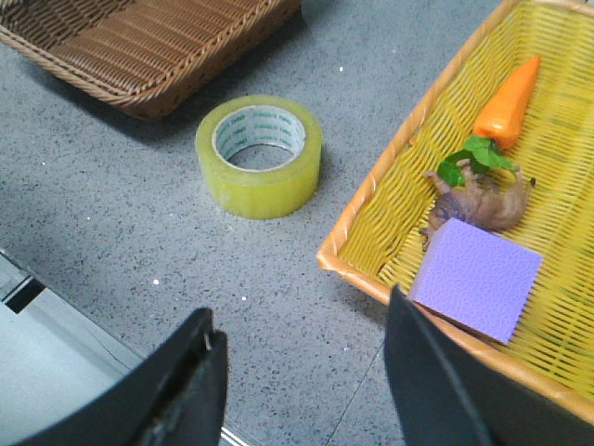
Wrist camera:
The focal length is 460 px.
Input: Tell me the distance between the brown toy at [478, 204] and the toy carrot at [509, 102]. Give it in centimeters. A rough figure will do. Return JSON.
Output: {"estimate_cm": 13}
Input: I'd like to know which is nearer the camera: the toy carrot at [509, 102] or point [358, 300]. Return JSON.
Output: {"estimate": "point [358, 300]"}
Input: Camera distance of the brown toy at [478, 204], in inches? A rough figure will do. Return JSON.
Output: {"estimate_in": 14}
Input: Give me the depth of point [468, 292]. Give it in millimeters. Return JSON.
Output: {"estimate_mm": 288}
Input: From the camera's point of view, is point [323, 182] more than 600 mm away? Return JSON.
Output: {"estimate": false}
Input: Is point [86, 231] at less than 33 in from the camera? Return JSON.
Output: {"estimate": true}
